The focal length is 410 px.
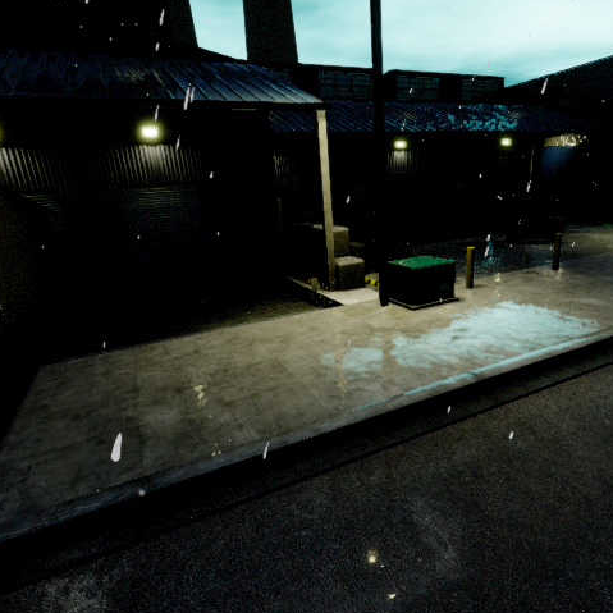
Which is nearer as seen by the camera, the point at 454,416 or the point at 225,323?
the point at 454,416

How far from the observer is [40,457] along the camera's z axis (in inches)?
217

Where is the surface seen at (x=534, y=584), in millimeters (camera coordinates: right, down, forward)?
(1957, 2391, 3289)

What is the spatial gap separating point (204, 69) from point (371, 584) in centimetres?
1611

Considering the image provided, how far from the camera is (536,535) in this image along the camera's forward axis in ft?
12.3

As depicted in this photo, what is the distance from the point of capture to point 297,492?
4.71m

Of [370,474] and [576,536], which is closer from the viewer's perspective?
[576,536]

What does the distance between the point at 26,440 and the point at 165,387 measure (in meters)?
2.02

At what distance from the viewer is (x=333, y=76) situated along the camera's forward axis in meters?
27.6

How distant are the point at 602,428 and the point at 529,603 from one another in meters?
3.14

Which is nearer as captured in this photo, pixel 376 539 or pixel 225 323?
pixel 376 539

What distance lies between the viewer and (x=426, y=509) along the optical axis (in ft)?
13.9

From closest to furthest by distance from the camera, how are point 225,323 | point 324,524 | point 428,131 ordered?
point 324,524 → point 225,323 → point 428,131

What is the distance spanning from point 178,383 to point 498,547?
18.2 ft

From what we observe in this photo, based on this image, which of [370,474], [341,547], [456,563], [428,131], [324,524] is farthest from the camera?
[428,131]

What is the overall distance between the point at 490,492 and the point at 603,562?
115cm

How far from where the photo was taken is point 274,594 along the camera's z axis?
3.51 m

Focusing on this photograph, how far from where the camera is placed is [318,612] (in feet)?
10.8

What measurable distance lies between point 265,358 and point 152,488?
3669mm

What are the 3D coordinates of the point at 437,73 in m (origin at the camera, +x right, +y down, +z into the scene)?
(9.68, -17.06, 30.34)

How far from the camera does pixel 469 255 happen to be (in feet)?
37.9

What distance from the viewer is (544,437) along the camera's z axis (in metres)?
5.20

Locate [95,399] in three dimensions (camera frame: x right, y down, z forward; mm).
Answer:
(-3488, 1574, 6999)
